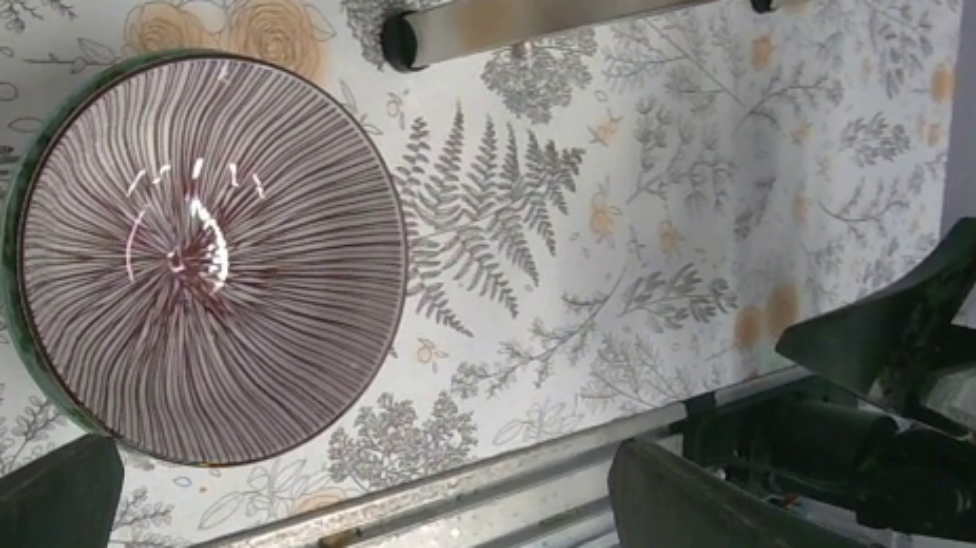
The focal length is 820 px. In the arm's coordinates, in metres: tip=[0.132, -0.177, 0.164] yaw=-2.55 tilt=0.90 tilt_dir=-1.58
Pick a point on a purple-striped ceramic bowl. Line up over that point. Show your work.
Purple-striped ceramic bowl: at (201, 268)
Going straight down, the gripper lands at: (128, 354)
Gap right in the picture ≈ 0.029 m
Gap up in the picture ≈ 0.025 m
Picture right, in the arm's axes = (cos(yaw), sin(yaw)) = (cos(-2.55), sin(-2.55)) = (-0.830, -0.558)
Picture up, in the arm's axes = (-sin(yaw), cos(yaw)) = (0.558, -0.830)
Move = gap right × picture right + gap up × picture up = 0.029 × (-0.830, -0.558) + 0.025 × (0.558, -0.830) = (-0.010, -0.037) m
Target = tip + move = (0.132, -0.177) + (-0.010, -0.037) = (0.122, -0.214) m
Distance to move = √((-0.010)² + (-0.037)²) = 0.038 m
Lined up already (within 0.02 m)? 0.038 ≥ 0.02, so no
